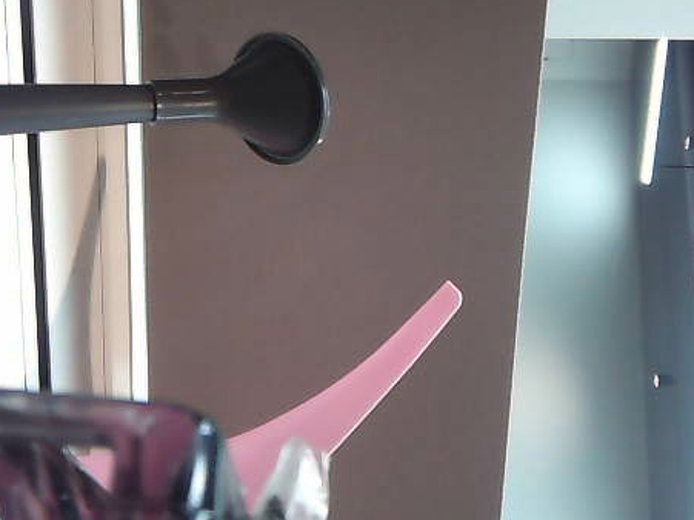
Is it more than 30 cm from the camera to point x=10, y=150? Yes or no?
Yes

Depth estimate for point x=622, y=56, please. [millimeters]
3642

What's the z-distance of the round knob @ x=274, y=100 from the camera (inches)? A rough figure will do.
11

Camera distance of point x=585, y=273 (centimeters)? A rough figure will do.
375

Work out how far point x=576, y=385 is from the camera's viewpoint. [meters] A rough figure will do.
3.82

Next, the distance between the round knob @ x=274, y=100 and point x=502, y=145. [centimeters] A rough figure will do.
30

